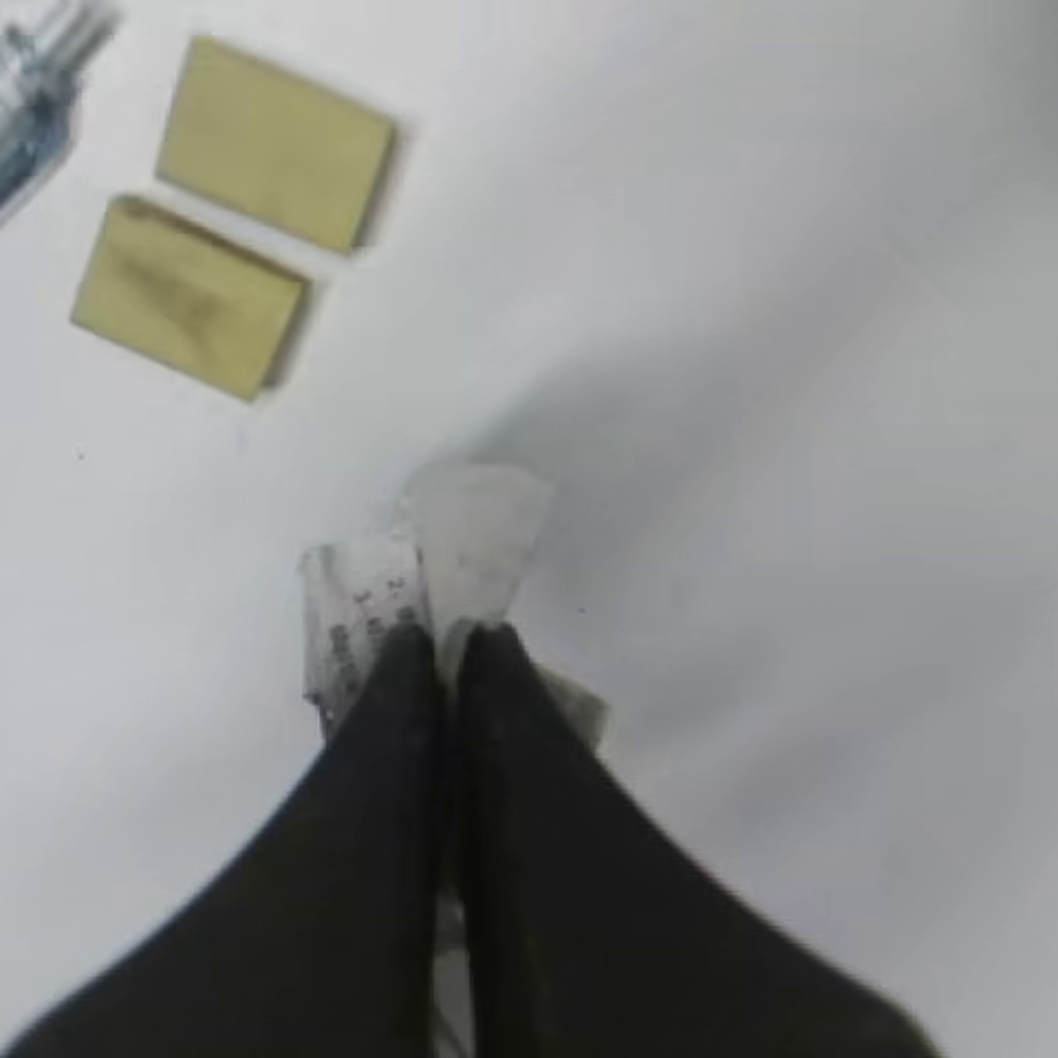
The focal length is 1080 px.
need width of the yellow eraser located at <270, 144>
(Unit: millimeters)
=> 21
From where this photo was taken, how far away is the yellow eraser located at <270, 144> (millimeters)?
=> 160
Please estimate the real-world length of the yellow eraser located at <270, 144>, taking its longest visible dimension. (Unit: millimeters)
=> 31
